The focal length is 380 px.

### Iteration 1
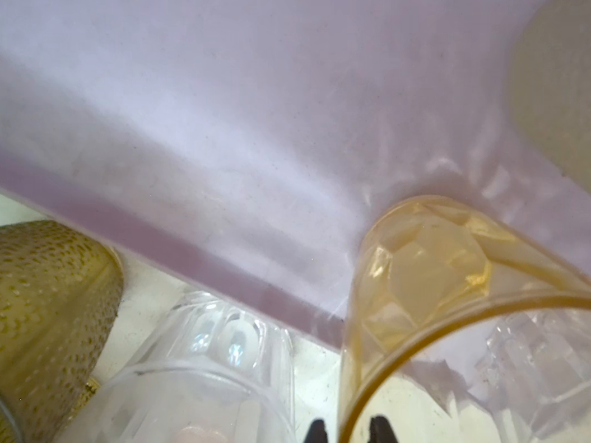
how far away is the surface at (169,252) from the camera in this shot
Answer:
Approx. 6.6 in

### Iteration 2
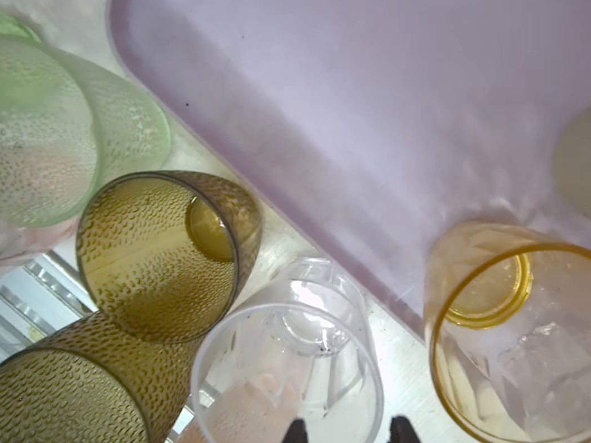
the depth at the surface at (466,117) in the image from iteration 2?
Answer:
Approx. 8.0 in
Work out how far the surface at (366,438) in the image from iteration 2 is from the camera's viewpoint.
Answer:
Approx. 6.2 in
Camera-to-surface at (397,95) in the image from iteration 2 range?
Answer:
Approx. 8.2 in
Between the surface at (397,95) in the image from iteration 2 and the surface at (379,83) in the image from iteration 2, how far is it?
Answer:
Approx. 0.5 in
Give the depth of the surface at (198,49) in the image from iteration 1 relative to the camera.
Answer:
Approx. 5.4 in
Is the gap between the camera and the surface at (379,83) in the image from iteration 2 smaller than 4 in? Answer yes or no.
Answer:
No
